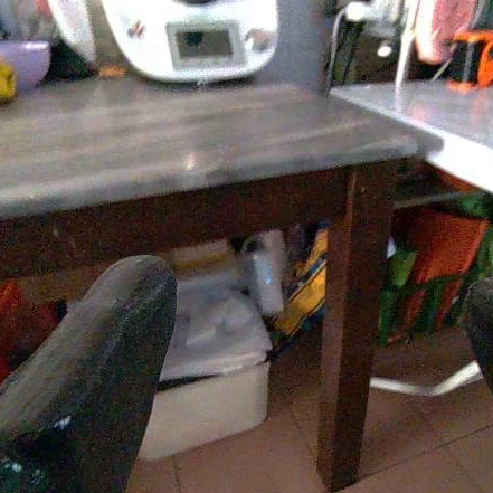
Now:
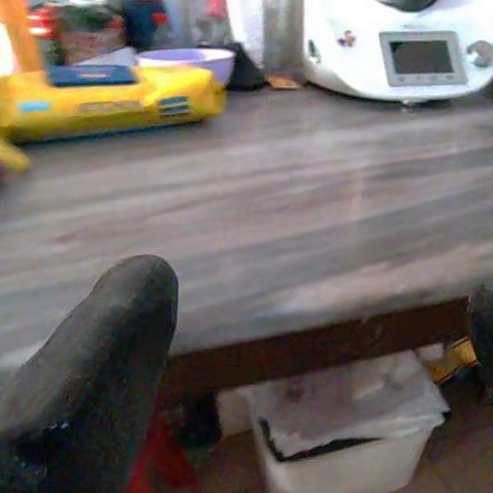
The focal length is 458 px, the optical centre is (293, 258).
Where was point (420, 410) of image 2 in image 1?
[245, 350]
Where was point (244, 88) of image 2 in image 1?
[71, 78]
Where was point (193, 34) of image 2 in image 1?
[23, 30]
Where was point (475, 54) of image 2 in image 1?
[252, 39]
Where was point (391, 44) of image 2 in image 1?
[177, 33]
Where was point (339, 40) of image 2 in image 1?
[128, 31]
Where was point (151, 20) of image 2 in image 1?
out of view
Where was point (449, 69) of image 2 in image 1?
[230, 54]
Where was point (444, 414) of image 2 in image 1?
[267, 352]
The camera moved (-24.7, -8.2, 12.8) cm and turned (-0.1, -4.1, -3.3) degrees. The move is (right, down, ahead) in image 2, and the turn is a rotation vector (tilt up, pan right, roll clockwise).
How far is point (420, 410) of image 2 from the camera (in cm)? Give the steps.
Match in image 1: (245, 350)
Lens distortion: small
With the camera's turn undone = (245, 350) rotated by (0.1, 4.1, 3.3) degrees = (273, 347)
Parallax in x = 273 - 420 = -147 px
Pixels from centre = 273 - 293 = -20 px
Depth = (focal length * move right - pixels from centre * move ahead) / parallax = (458 * (-24.7) - (-20) * 12.8) / (-147) = (-11312.6 - (-256)) / (-147) = -11056.6 / (-147) = 75.2 cm
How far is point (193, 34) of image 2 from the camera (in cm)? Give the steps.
Match in image 1: (23, 30)
Lens distortion: small
With the camera's turn undone = (23, 30) rotated by (0.1, 4.1, 3.3) degrees = (78, 24)
Parallax in x = 78 - 193 = -115 px
Pixels from centre = 78 - 293 = -215 px
Depth = (focal length * move right - pixels from centre * move ahead) / parallax = (458 * (-24.7) - (-215) * 12.8) / (-115) = (-11312.6 - (-2752)) / (-115) = -8560.6 / (-115) = 74.4 cm
